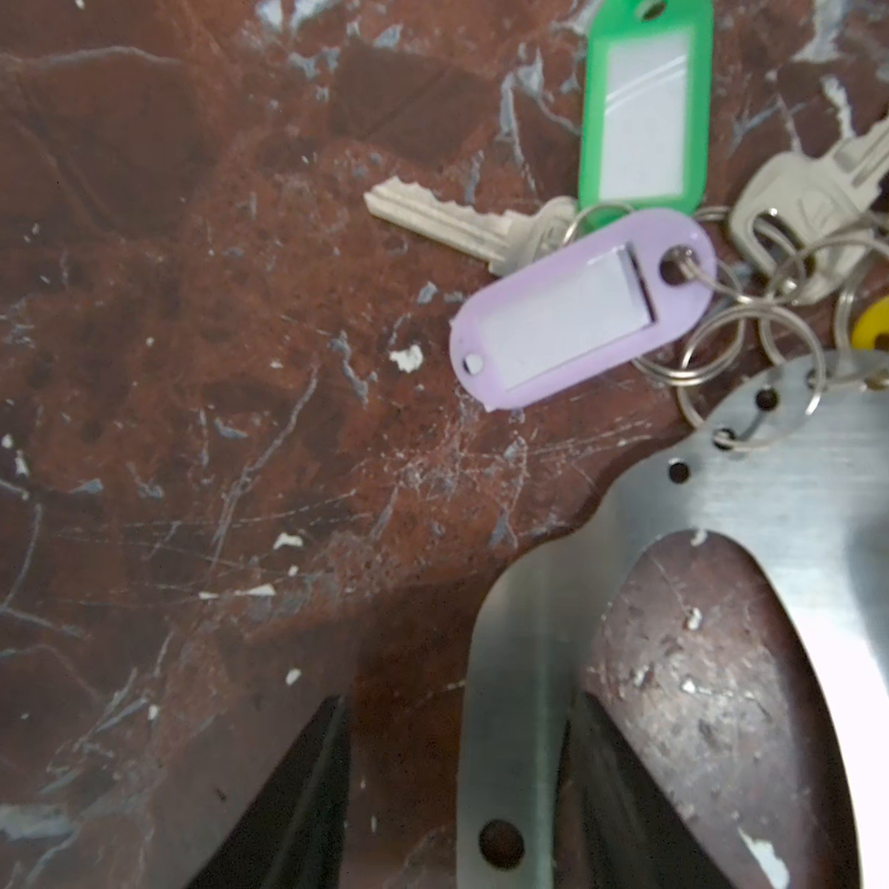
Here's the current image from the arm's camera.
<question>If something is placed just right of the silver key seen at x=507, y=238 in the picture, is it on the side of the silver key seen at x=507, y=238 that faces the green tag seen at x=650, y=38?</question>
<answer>yes</answer>
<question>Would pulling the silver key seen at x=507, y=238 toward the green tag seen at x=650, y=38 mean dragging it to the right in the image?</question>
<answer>yes</answer>
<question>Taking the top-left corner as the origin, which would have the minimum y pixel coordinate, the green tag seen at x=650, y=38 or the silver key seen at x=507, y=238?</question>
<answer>the green tag</answer>
